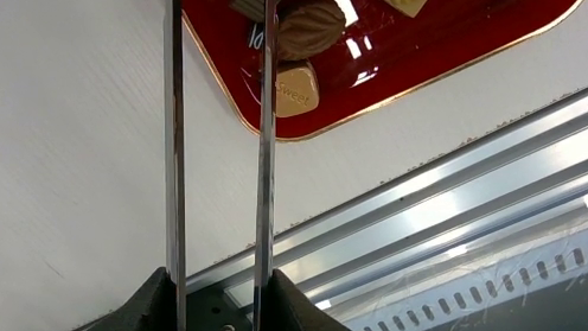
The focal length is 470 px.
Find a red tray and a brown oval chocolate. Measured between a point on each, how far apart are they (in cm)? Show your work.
Red tray: at (389, 53), depth ≈ 22.7 cm
Brown oval chocolate: at (311, 30), depth ≈ 20.7 cm
Offset across the image ≈ 4.2 cm
Depth offset = 22.7 - 20.7 = 2.0 cm
Distance = sqrt(offset across the image^2 + depth offset^2) = sqrt(4.2^2 + 2.0^2) = 4.7 cm
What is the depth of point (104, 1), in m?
0.224
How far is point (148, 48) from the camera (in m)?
0.236
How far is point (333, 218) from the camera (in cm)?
28.9
